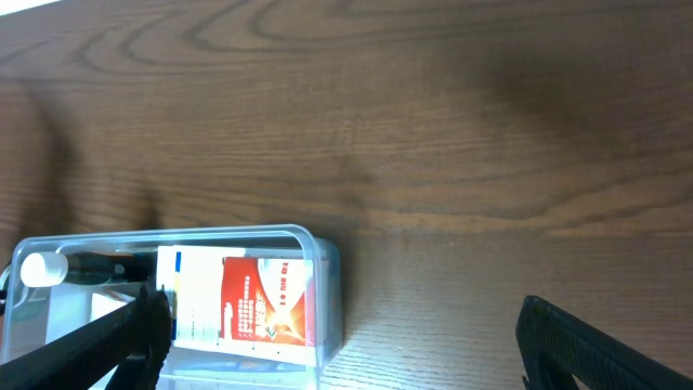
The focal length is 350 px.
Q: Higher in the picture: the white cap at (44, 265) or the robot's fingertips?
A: the white cap at (44, 265)
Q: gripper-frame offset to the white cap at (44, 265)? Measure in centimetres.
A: left 26.0 centimetres, then down 11.1 centimetres, then forward 17.5 centimetres
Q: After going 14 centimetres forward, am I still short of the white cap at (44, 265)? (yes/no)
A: yes
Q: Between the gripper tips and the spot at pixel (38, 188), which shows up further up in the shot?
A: the spot at pixel (38, 188)
